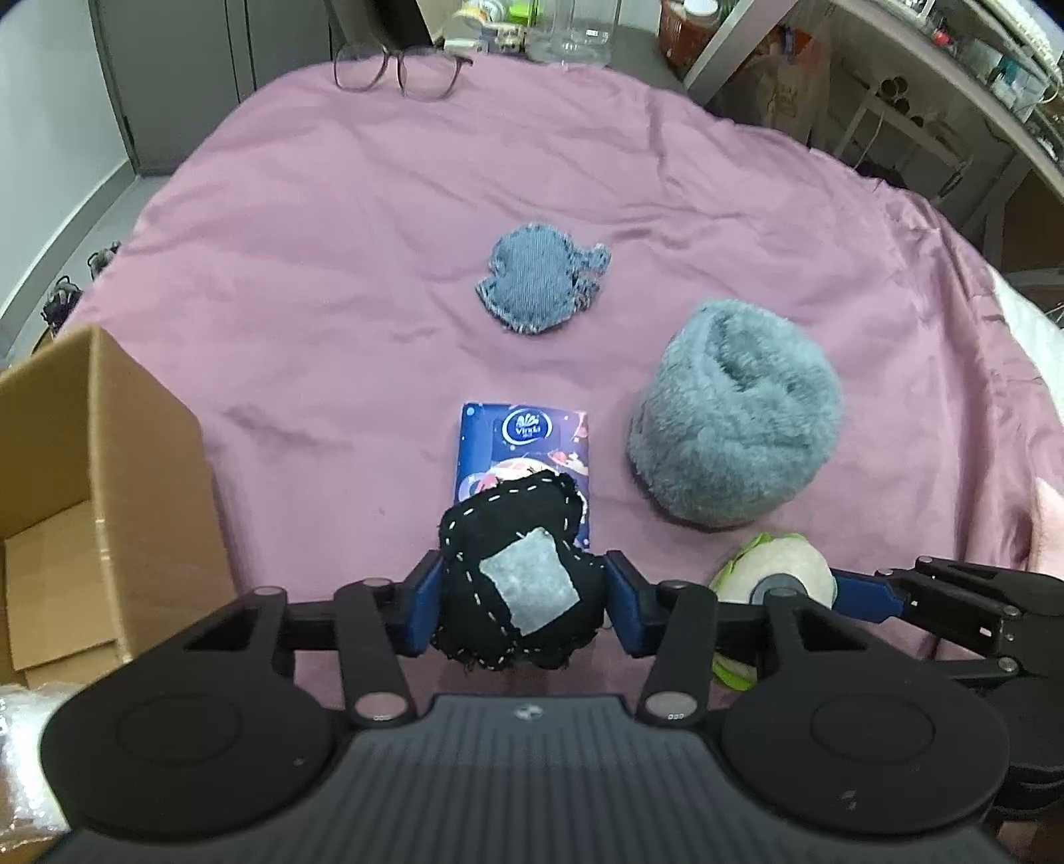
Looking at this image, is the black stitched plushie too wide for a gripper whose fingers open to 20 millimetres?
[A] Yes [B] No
[A]
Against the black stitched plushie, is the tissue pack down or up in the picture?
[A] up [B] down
[A]
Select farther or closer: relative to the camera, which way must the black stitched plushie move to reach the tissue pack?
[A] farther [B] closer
[A]
